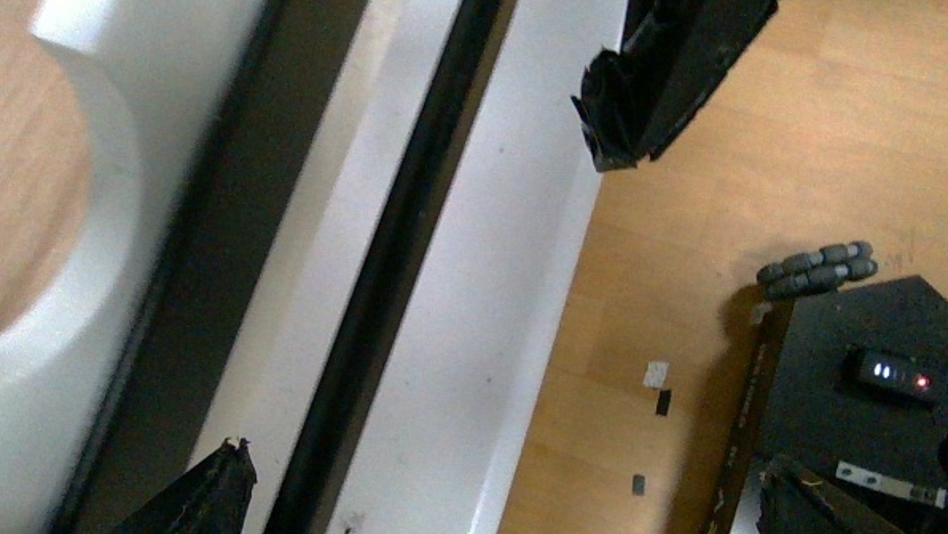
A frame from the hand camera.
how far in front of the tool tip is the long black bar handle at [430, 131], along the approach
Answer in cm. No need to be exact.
3 centimetres
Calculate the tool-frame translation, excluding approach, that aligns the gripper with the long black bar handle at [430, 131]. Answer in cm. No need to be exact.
left by 1 centimetre, then up by 4 centimetres
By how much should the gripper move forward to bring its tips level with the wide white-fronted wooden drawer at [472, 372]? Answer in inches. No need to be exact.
5 inches
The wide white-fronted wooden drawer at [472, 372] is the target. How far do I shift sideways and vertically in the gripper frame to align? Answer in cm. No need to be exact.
right by 1 centimetre / down by 8 centimetres
